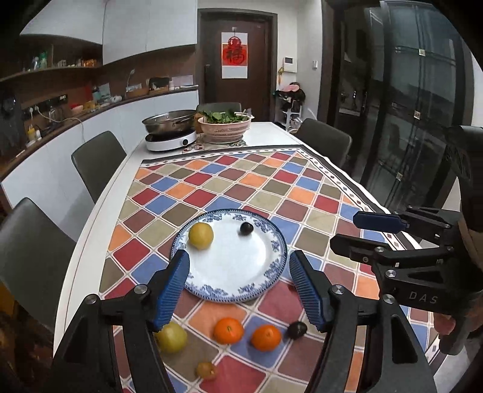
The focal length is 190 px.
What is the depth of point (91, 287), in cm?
25.1
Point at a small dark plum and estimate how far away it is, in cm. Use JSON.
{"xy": [247, 228], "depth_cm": 36.3}
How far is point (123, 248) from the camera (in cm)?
33.5
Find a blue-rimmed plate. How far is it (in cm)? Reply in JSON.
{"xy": [273, 257], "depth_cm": 32.0}
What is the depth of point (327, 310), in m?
0.06
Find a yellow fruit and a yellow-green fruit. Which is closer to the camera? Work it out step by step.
Yellow fruit: at (201, 235), depth ≈ 32.3 cm
Yellow-green fruit: at (172, 337), depth ≈ 17.8 cm
Depths: 17.8 < 32.3
Answer: yellow-green fruit
